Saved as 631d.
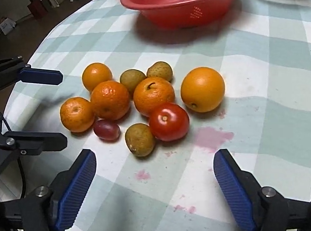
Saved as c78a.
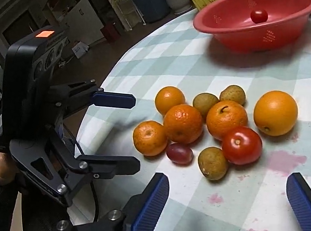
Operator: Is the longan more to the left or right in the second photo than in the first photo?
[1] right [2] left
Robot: 1
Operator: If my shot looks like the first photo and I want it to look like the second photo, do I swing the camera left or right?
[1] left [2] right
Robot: 1
